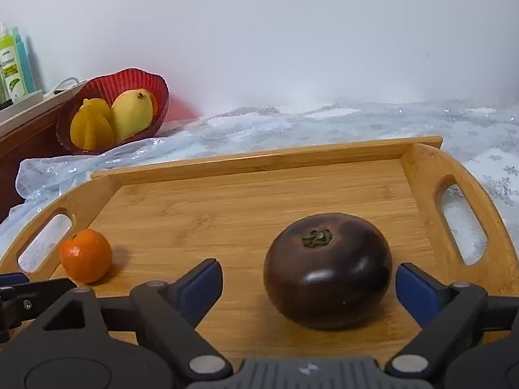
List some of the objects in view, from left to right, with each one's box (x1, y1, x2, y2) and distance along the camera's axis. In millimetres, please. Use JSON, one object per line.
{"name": "red bowl", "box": [56, 68, 169, 155], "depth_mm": 574}
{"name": "small orange fruit", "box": [59, 228, 112, 284], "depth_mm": 200}
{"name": "yellow pear", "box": [69, 104, 116, 151], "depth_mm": 443}
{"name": "yellow pear", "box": [112, 89, 154, 143], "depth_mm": 471}
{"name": "dark brown tomato", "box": [263, 213, 391, 329], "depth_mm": 148}

